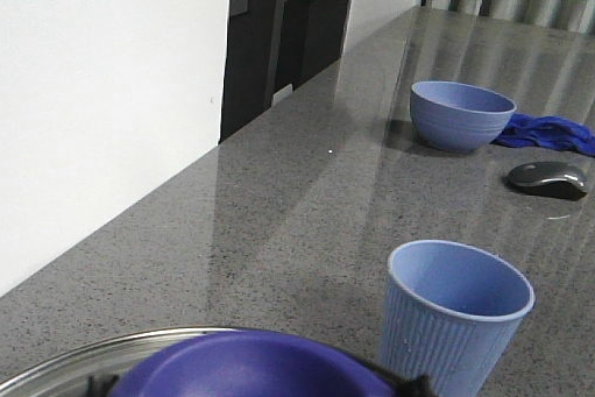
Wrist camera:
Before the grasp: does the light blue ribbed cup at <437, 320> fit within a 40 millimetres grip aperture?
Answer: no
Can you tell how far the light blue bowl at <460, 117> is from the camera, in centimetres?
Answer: 76 centimetres from the camera.
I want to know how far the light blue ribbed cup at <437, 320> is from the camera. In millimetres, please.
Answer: Approximately 310 millimetres.
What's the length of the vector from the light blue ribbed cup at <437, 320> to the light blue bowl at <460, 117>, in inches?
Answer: About 21 inches apart.
